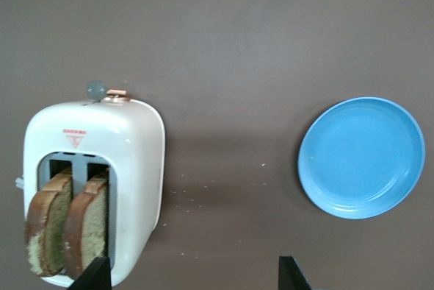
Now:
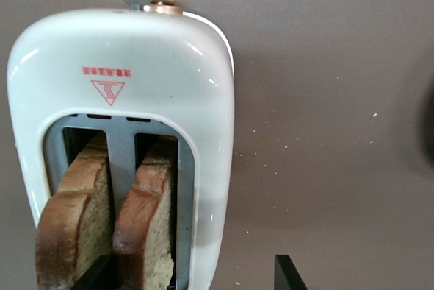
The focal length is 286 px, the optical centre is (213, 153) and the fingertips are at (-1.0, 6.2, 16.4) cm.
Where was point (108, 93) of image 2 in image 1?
[74, 141]
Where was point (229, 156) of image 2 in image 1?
[141, 178]
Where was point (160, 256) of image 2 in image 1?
[95, 234]
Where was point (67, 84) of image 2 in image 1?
[54, 137]
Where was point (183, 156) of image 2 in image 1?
[112, 175]
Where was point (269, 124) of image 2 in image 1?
[192, 170]
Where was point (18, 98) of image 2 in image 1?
[29, 144]
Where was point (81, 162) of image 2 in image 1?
[57, 178]
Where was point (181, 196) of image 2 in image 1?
[111, 200]
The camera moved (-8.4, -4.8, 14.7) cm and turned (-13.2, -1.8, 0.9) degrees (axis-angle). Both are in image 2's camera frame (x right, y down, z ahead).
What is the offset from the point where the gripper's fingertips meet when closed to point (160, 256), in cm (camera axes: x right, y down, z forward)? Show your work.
Match in image 1: (95, 234)
Lens distortion: small
Corrected for the turn = (95, 234) rotated by (13.2, 1.8, -0.9) degrees = (110, 167)
Shift in y = 167 - 256 = -89 px
Pixels from centre = 167 - 153 = 14 px
Depth = (focal length × move down - pixels from centre × move ahead) / shift = (286 × (-4.8) - 14 × 14.7) / (-89) = (-1372.8 - 205.8) / (-89) = -1578.6 / (-89) = 17.7 cm
Right of the camera = (x - centre x) × depth / focal length = (160 - 213) × 17.7 / 286 = -3.3 cm
Down from the camera = (y - centre y) × depth / focal length = (256 - 153) × 17.7 / 286 = 6.4 cm
From the fingertips = (right, down, depth) - fingertips = (-3.3, 6.4, 17.7) - (-1.0, 6.2, 16.4) = (-2.3, 0.2, 1.3) cm
Between the fingers? maybe
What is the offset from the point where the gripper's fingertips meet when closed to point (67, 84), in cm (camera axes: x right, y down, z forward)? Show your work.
Match in image 1: (54, 137)
Lens distortion: small
Corrected for the turn = (54, 137) rotated by (13.2, 1.8, -0.9) degrees = (59, 72)
Shift in y = 72 - 84 = -12 px
Pixels from centre = 72 - 153 = -81 px
Depth = (focal length × move down - pixels from centre × move ahead) / shift = (286 × (-4.8) - (-81) × 14.7) / (-12) = (-1372.8 - (-1190.7)) / (-12) = -182.1 / (-12) = 15.2 cm
Right of the camera ≈ -7.9 cm
Down from the camera ≈ -3.7 cm
From the fingertips = (right, down, depth) - fingertips = (-7.9, -3.7, 15.2) - (-1.0, 6.2, 16.4) = (-6.9, -9.9, -1.2) cm
Between the fingers? no
